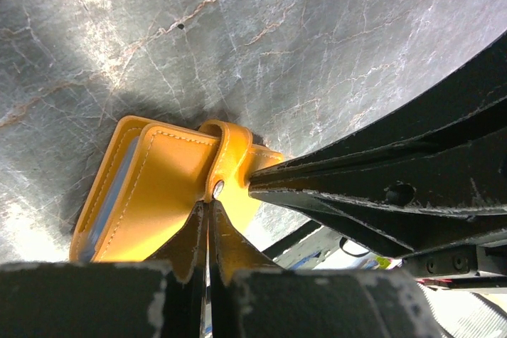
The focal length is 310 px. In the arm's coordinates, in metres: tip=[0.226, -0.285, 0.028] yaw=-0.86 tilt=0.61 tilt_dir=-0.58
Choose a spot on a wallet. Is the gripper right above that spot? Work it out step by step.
Wallet: pixel (173, 166)
Spot straight below the gripper: (185, 180)
Offset right in the picture ≈ -0.014 m
Offset up in the picture ≈ 0.031 m
Picture right, in the arm's axes = (cos(yaw), sin(yaw)) = (cos(-0.86), sin(-0.86)) = (0.652, -0.758)
Picture up, in the arm's axes = (-sin(yaw), cos(yaw)) = (0.758, 0.652)
Move = offset right * picture right + offset up * picture up = -0.014 * (0.652, -0.758) + 0.031 * (0.758, 0.652) = (0.014, 0.031) m
Goal = tip + move = (0.226, -0.285) + (0.014, 0.031) = (0.240, -0.254) m
Distance to move = sqrt(0.014^2 + 0.031^2) = 0.034 m
Lined up (within 0.02 m)? 0.034 >= 0.02, so no
